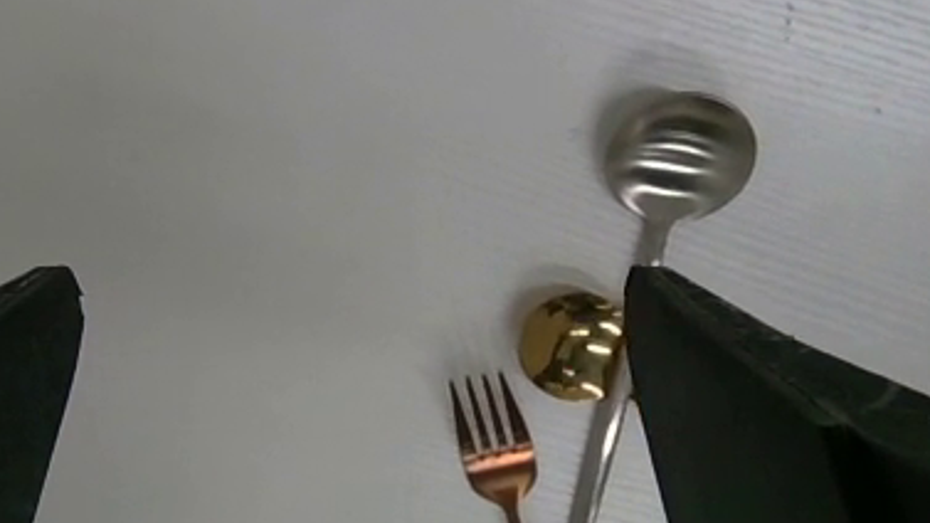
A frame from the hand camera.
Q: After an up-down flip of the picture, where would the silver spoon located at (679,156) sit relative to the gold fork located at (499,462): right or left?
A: Right
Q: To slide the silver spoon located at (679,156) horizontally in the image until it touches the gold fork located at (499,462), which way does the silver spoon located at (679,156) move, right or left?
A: Left
